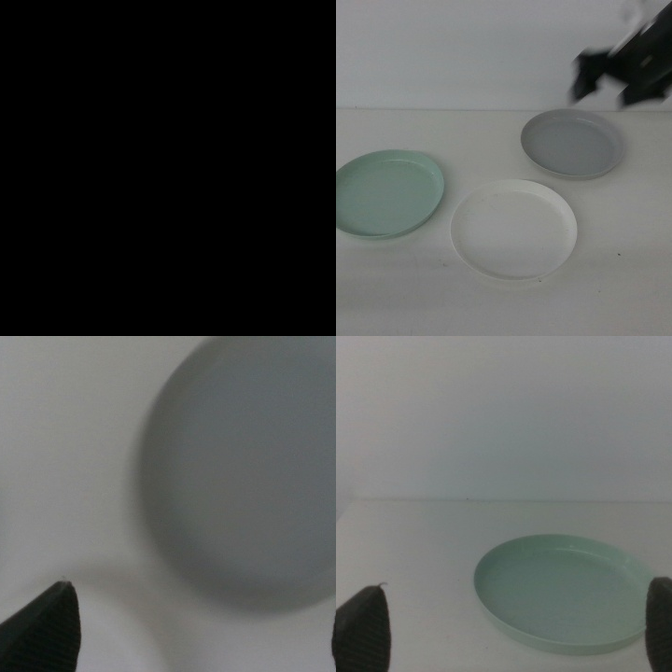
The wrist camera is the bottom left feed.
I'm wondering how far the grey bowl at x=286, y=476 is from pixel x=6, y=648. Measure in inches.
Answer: 8.6 in.
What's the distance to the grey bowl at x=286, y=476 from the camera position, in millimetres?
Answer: 267 mm.
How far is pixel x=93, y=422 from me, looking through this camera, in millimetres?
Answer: 321 mm.
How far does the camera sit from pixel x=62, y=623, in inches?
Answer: 4.2 in.
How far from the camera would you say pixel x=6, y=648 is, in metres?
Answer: 0.082 m.
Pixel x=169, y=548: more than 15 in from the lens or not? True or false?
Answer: False.
